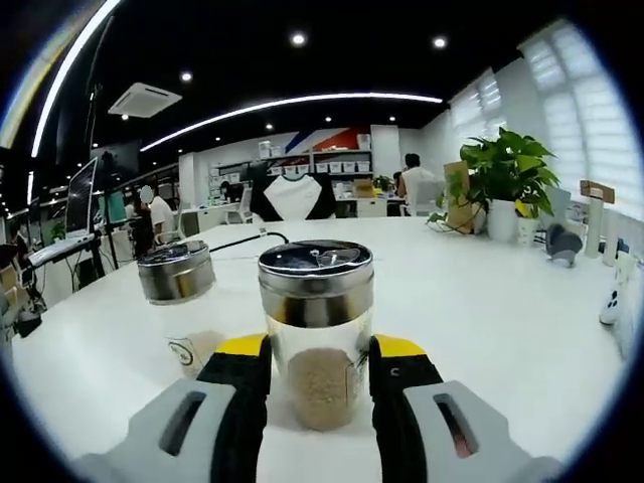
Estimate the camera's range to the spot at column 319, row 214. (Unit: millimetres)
1131 mm.
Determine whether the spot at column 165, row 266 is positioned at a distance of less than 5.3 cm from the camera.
No.
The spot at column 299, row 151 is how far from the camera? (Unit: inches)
196.9 in.
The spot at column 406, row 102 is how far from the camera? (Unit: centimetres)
358.1 cm.
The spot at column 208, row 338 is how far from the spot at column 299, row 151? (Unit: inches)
213.8 in.
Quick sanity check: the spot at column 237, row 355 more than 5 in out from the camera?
No.
